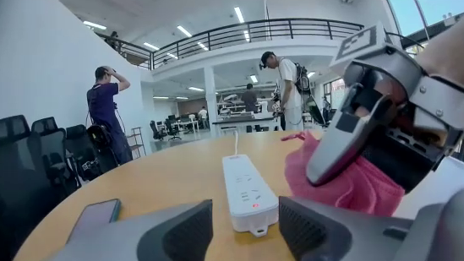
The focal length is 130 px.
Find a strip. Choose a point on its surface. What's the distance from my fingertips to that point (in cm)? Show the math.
Where the fingertips would meet: at (255, 195), depth ~ 11.0 cm
Strip: at (248, 189), depth ~ 15.1 cm
Forward = object depth - fingertip depth = 15.1 - 11.0 = 4.1 cm
Right of the fingertips ~ -0.6 cm
Down from the fingertips ~ 1.2 cm
Straight-line distance = sqrt(forward**2 + right**2 + down**2) = sqrt(4.1**2 + (-0.6)**2 + 1.2**2) = 4.3 cm
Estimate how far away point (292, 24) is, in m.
2.648
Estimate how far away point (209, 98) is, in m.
3.317
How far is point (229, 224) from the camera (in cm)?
15.3
